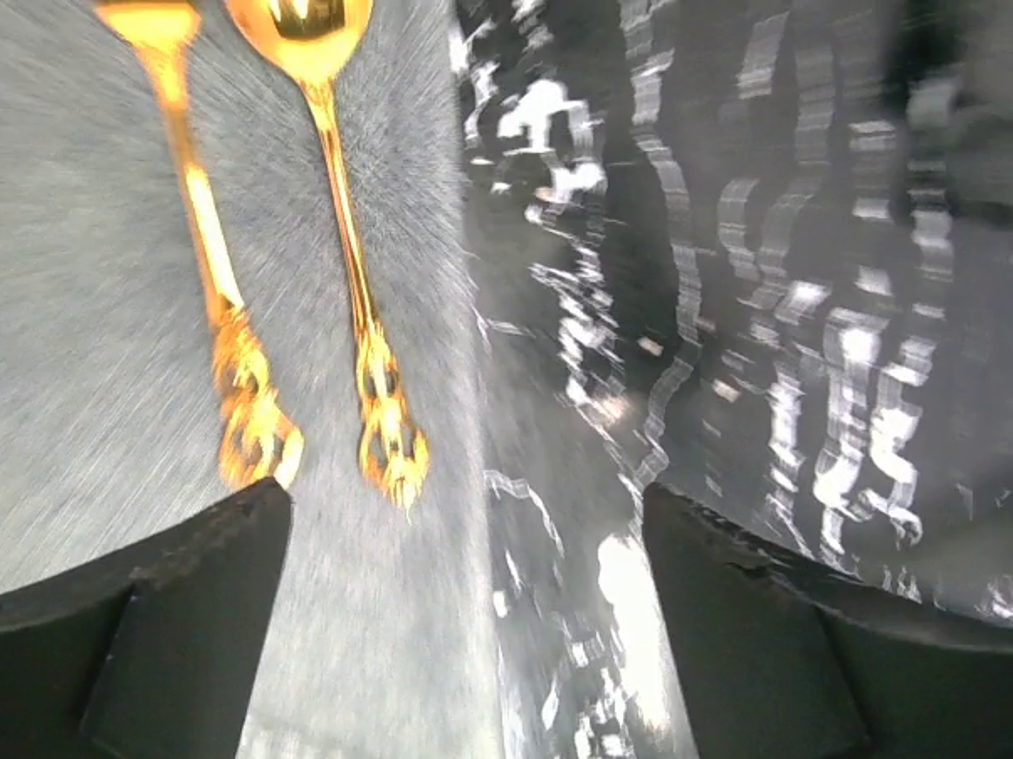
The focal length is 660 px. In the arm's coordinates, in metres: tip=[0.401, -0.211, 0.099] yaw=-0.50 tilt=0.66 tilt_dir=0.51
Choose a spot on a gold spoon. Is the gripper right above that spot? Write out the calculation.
Gold spoon: pixel (309, 37)
Spot straight below the gripper: (376, 391)
Gap right in the image ≈ -0.017 m
Gap up in the image ≈ 0.105 m
Image right, in the arm's axes = (cos(yaw), sin(yaw)) = (cos(-0.50), sin(-0.50)) = (0.878, -0.479)
Image up, in the arm's axes = (-sin(yaw), cos(yaw)) = (0.479, 0.878)
Move = gap right × image right + gap up × image up = -0.017 × (0.878, -0.479) + 0.105 × (0.479, 0.878) = (0.035, 0.100) m
New position = tip + move = (0.401, -0.211) + (0.035, 0.100) = (0.436, -0.111) m
Length of the move = √(0.035² + 0.100²) = 0.106 m
Lined up (within 0.02 m)? 0.106 ≥ 0.02, so no
